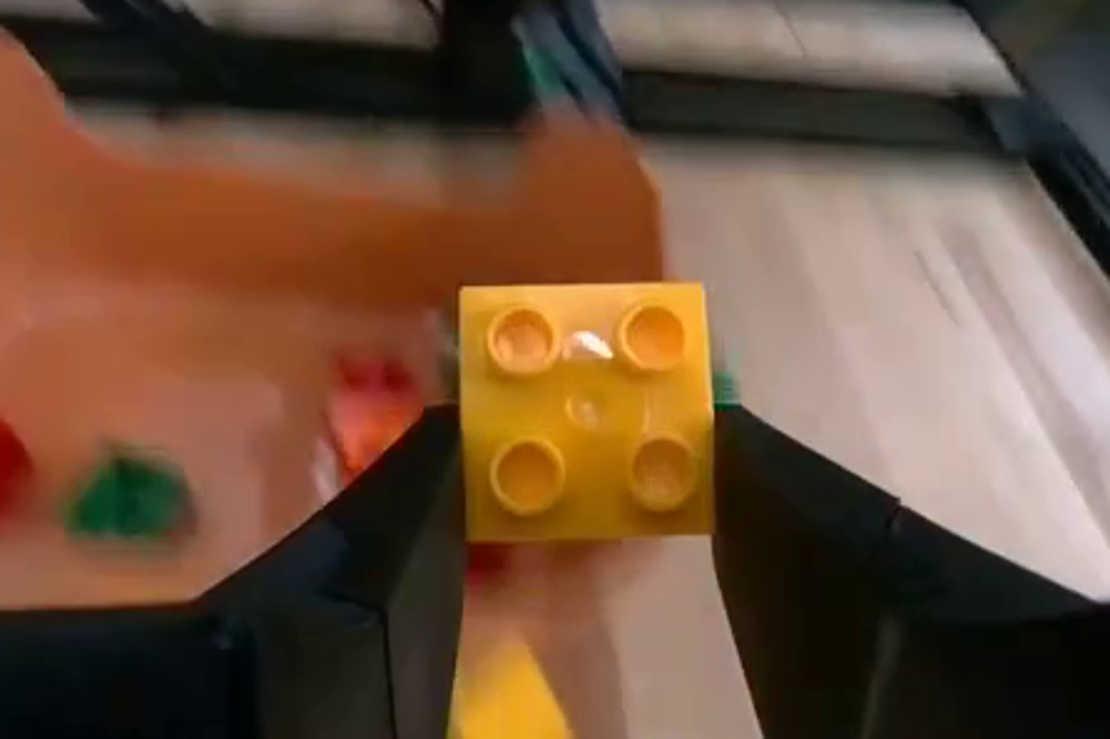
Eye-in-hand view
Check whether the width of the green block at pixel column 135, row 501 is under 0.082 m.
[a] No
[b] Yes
[b]
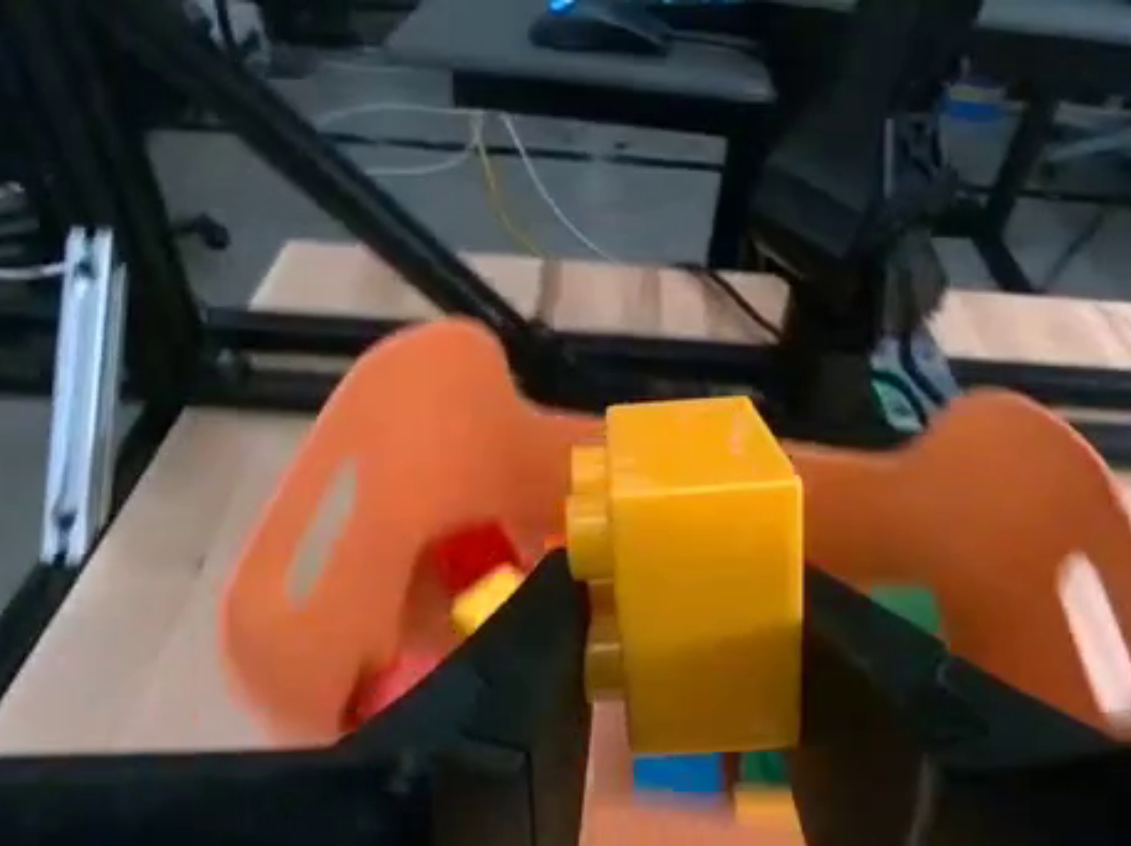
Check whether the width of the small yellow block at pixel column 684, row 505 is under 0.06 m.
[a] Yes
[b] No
[a]
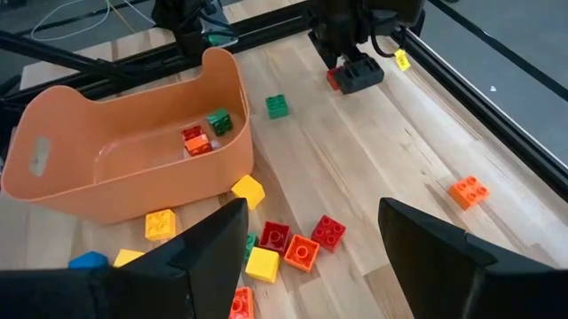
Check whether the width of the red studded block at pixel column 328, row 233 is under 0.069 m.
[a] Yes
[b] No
[a]
